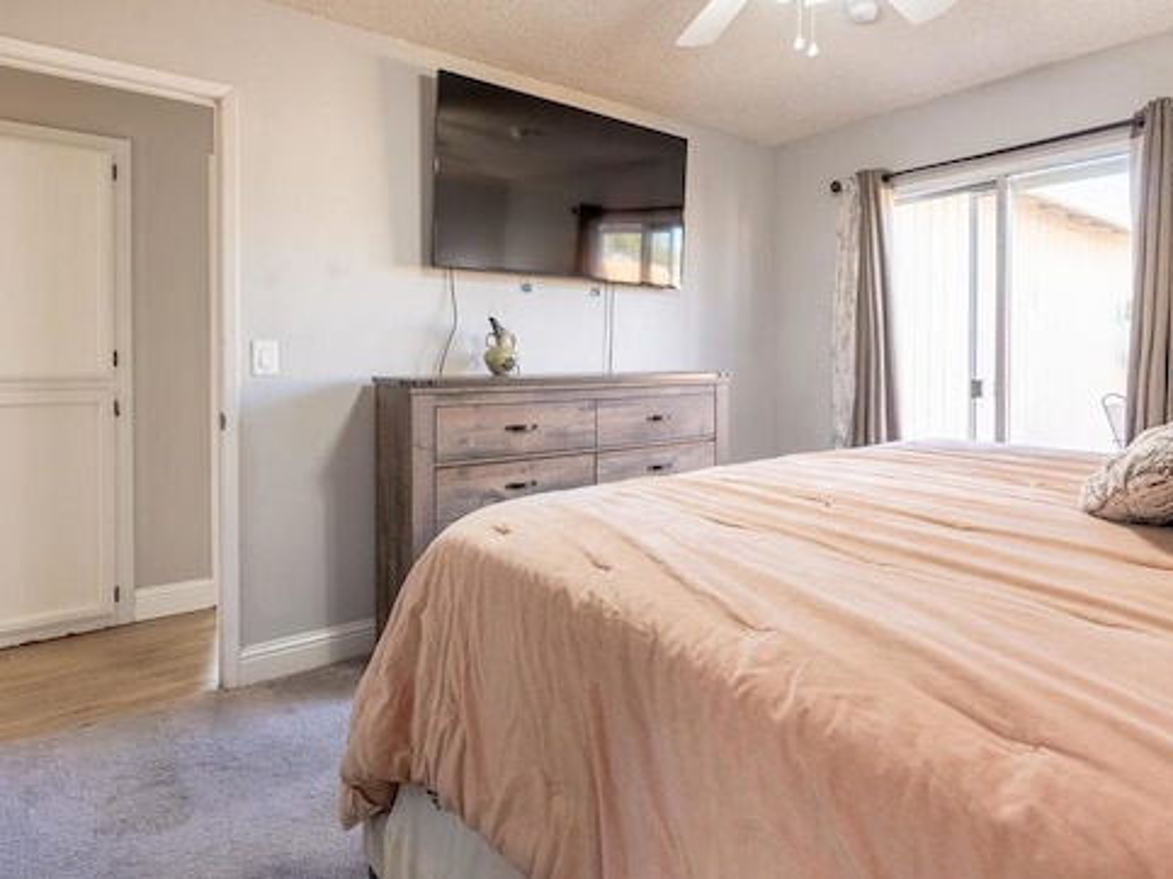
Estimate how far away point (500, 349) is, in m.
2.977
